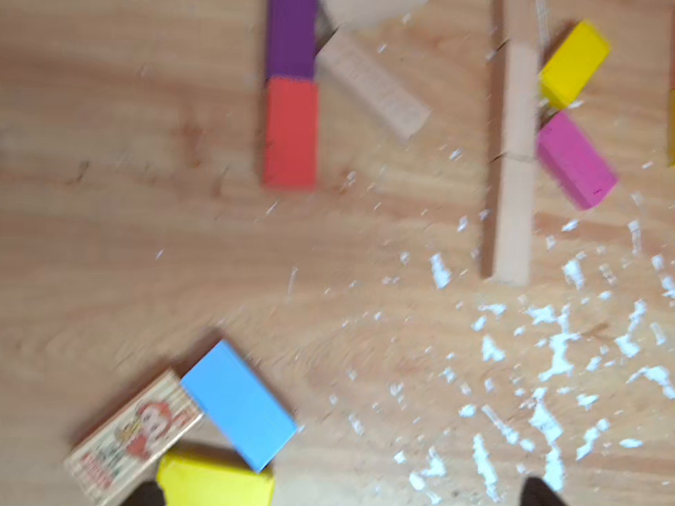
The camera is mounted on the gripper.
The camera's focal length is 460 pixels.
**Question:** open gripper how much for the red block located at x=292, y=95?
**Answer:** ~29 mm

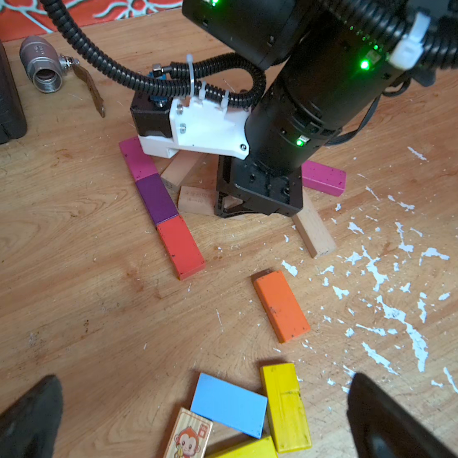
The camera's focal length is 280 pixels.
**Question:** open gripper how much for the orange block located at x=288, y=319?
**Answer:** ~31 mm

